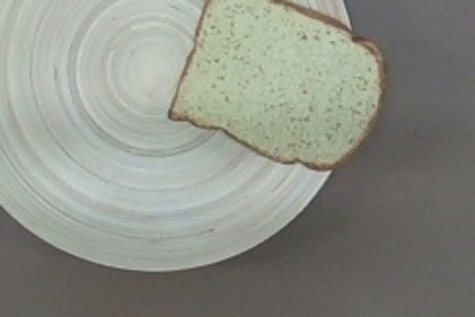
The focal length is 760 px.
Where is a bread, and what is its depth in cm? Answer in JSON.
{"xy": [280, 77], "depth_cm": 54.0}
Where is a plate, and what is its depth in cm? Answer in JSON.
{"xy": [81, 2], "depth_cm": 56.9}
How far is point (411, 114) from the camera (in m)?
0.594
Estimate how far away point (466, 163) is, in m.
0.598
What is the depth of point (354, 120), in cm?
52.9
